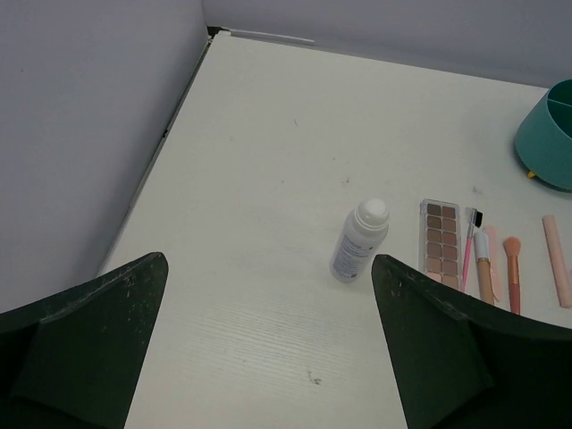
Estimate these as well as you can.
The orange brush seen at (511, 245) sideways from the fingers: how far? -> right by 12.3 inches
How much left-right adjustment before the fingers are lined up with the eyeshadow palette seen at (440, 223)? -> right by 8.8 inches
How far should I advance the hand so its fingertips are level with the eyeshadow palette seen at (440, 223)? -> 8.7 inches
How much lateral travel brings the tool tip in line with the white bottle seen at (366, 227)? -> right by 3.2 inches
Would the hand remain short of the orange brush seen at (511, 245) following a 18 inches forward move along its axis? -> no
